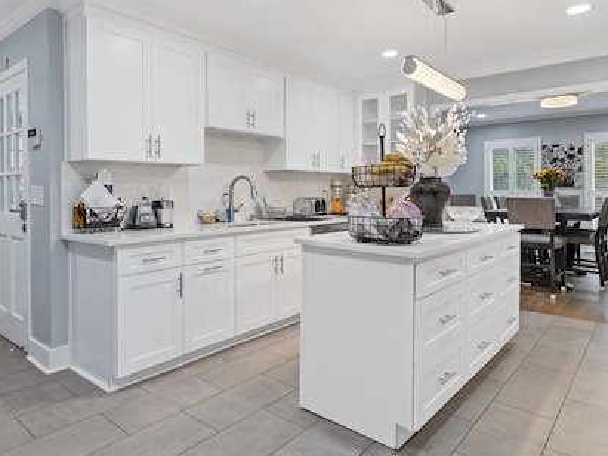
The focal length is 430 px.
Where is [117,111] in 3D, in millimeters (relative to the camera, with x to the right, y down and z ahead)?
(-1264, -788, 2807)

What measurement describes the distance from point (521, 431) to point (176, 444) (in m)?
1.67

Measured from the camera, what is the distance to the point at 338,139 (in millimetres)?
5046

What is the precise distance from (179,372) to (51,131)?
1806 millimetres

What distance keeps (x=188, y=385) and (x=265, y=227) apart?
128 centimetres

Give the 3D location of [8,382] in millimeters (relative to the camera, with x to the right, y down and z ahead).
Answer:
(-1835, 949, 2668)

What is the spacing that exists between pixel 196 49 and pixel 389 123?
8.63 feet

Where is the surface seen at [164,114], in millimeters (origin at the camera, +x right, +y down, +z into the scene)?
(-1039, -846, 3111)

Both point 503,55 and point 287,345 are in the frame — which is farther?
point 503,55

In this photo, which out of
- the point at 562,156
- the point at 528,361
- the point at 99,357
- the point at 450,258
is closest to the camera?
the point at 450,258

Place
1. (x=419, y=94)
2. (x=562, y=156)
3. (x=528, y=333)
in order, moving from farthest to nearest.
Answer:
(x=562, y=156) → (x=419, y=94) → (x=528, y=333)

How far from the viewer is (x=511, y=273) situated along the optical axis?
315cm

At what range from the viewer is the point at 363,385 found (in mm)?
2119

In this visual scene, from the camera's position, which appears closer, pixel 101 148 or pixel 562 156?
pixel 101 148

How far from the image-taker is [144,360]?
2691 millimetres

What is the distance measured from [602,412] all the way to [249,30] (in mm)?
3430

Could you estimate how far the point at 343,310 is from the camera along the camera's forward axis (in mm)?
2147

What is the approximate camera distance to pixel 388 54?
13.6 feet

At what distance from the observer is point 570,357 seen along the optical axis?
3.24 meters

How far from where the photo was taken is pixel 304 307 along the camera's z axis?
91.6 inches

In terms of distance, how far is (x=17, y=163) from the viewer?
3.16m

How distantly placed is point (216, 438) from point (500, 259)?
2022mm

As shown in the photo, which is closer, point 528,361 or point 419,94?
point 528,361
